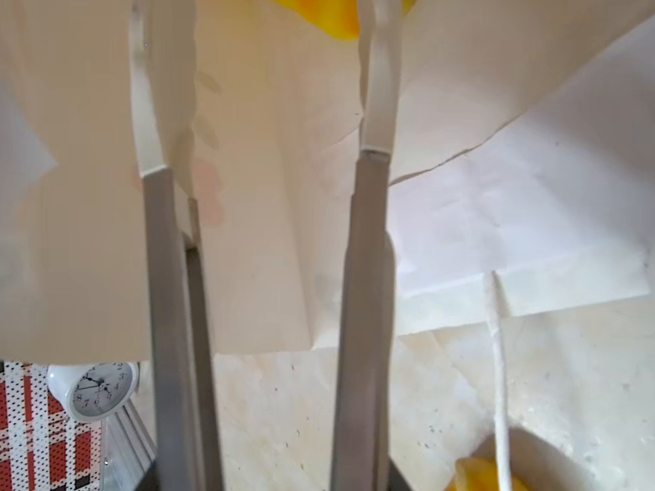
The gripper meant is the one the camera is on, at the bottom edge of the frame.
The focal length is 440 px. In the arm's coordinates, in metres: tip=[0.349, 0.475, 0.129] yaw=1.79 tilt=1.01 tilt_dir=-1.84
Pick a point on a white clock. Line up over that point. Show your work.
White clock: at (89, 391)
Where the gripper would land: (507, 371)
Gap right in the image ≈ -0.403 m
Gap up in the image ≈ -0.124 m
Image right, in the arm's axes = (cos(yaw), sin(yaw)) = (cos(1.79), sin(1.79)) = (-0.217, 0.976)
Image up, in the arm's axes = (-sin(yaw), cos(yaw)) = (-0.976, -0.217)
Move = gap right × image right + gap up × image up = -0.403 × (-0.217, 0.976) + (-0.124) × (-0.976, -0.217) = (0.208, -0.366) m
Target = tip + move = (0.349, 0.475) + (0.208, -0.366) = (0.557, 0.109) m
Length of the move = √(0.208² + (-0.366)²) = 0.421 m
Lined up before the move (within 0.02 m)? 0.421 ≥ 0.02, so no
